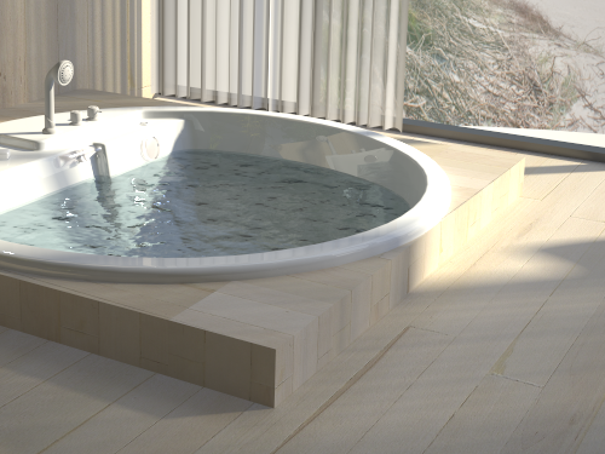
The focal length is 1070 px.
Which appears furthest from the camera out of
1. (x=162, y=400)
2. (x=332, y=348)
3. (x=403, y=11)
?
(x=403, y=11)

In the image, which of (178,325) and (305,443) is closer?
(305,443)

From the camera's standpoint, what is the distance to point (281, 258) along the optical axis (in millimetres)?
2458

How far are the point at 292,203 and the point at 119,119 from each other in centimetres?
79

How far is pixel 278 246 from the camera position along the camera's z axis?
9.61 ft

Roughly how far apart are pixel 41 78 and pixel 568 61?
1075cm

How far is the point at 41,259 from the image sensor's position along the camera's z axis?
7.88ft

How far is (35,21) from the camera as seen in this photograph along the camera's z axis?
3940 mm

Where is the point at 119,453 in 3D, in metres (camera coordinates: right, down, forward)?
(-0.33, 0.40, 1.96)

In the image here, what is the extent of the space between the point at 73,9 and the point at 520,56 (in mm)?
10427

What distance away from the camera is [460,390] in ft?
7.32

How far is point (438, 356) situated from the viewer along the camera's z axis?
238 centimetres

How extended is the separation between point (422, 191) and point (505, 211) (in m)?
0.38

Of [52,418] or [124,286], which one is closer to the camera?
[52,418]

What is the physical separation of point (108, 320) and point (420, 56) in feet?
39.1

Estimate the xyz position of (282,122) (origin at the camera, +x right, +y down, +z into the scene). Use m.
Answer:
(-0.07, -0.37, 3.75)

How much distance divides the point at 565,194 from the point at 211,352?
1745mm

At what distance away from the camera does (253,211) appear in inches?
126

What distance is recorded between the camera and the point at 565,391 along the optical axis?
2245 mm

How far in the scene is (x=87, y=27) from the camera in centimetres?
421

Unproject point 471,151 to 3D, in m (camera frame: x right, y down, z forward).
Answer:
(0.55, -0.25, 3.51)

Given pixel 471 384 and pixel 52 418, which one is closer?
pixel 52 418

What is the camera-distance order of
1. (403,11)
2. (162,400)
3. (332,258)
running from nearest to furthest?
(162,400)
(332,258)
(403,11)
